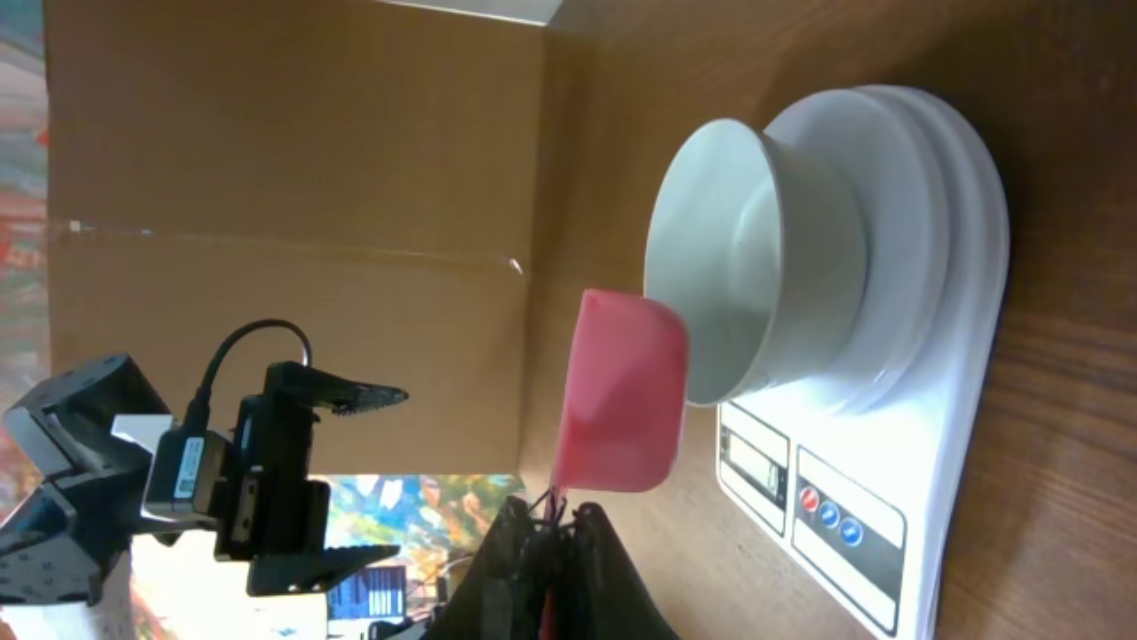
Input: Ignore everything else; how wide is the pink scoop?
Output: 2.2 centimeters
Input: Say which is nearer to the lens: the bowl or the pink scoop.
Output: the pink scoop
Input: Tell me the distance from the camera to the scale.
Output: 24.6 centimeters
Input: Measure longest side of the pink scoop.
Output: 3.7 centimeters
